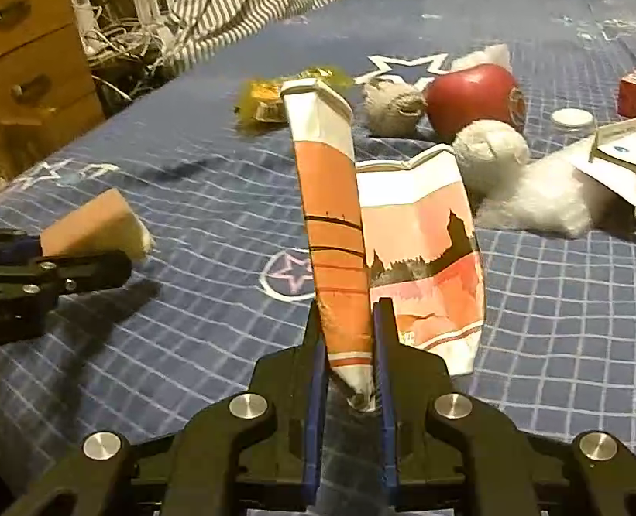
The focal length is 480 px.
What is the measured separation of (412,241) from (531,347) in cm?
7.7

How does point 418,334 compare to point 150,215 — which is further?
point 150,215

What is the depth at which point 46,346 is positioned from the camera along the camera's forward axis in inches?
8.79

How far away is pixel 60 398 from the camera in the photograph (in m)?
0.199

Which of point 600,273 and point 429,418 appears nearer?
point 429,418

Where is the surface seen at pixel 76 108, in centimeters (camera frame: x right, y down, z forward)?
(-60.2, -34.6, 102.2)

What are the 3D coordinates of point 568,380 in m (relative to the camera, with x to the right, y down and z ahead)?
(0.096, 0.051, 0.163)

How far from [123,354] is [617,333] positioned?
0.223 meters

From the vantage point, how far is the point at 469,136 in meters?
0.255

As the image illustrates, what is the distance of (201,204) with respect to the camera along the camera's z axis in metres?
0.313

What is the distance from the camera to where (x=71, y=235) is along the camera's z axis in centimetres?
20.6

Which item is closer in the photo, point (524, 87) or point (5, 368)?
point (5, 368)

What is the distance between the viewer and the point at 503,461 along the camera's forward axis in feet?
0.216

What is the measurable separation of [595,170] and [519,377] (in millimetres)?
134

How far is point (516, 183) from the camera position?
24.4 centimetres

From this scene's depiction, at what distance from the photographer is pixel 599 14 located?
629 millimetres

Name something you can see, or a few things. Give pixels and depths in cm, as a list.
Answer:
- carton (389, 246): 14.9 cm

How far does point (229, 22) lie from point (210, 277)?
1266mm
